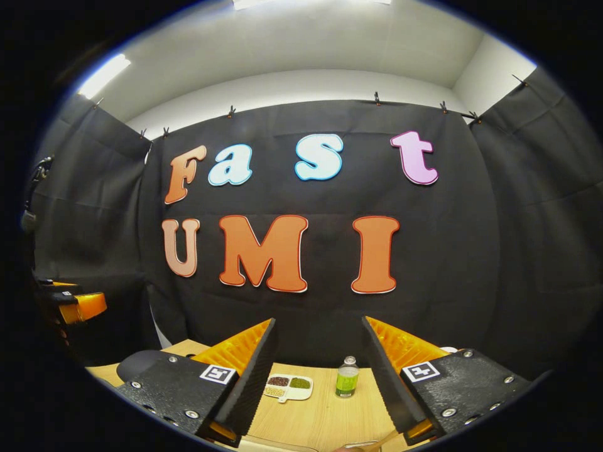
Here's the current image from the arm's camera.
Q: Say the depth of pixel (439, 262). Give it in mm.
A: approx. 578 millimeters
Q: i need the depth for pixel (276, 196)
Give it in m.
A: approx. 0.733 meters
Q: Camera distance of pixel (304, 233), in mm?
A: approx. 694 millimeters
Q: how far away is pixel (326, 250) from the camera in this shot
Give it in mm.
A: approx. 671 millimeters
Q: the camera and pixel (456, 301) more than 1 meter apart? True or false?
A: false
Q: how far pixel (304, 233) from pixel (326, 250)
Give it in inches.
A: approx. 4.0 inches
